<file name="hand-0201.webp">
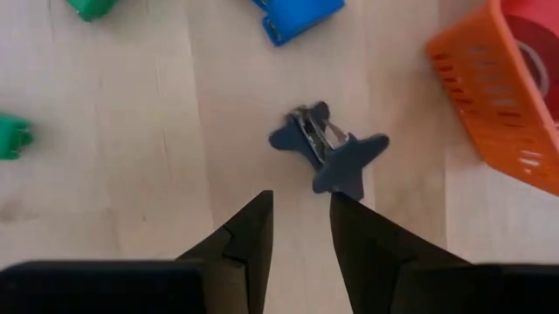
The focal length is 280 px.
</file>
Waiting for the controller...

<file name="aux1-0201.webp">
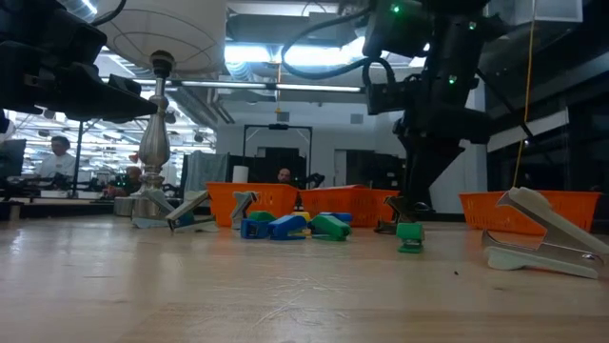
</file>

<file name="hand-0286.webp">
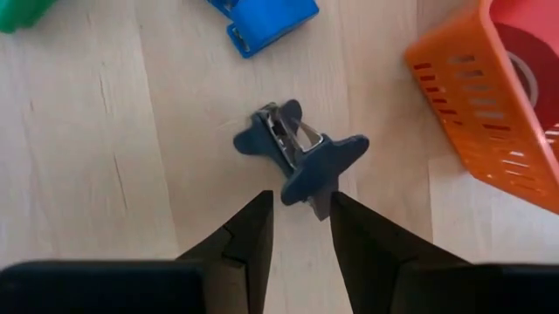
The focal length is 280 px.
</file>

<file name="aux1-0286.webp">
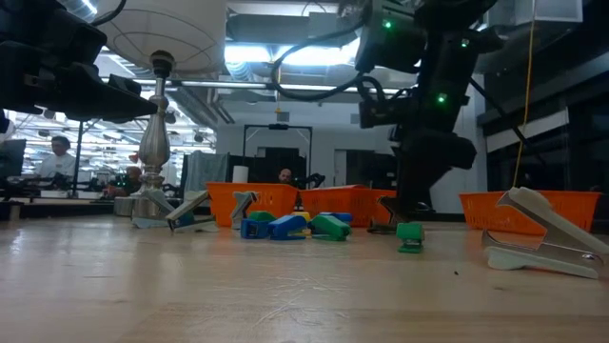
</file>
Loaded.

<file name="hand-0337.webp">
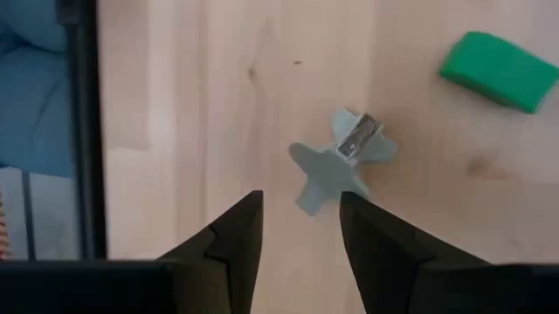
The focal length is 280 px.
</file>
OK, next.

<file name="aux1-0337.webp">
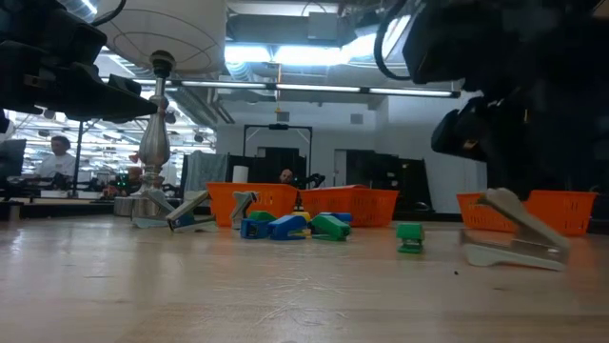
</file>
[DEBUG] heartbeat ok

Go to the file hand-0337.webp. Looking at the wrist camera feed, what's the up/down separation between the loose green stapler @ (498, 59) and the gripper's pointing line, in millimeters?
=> up 53
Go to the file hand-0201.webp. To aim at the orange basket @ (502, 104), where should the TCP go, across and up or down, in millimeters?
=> right 93, then up 33
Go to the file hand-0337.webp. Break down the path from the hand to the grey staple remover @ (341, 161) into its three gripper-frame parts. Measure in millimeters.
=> right 19, then up 6, then forward 29
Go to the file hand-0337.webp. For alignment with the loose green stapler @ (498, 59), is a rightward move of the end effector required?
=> Yes
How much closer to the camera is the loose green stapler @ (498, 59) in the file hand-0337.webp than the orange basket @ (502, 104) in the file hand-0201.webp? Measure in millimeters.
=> 25
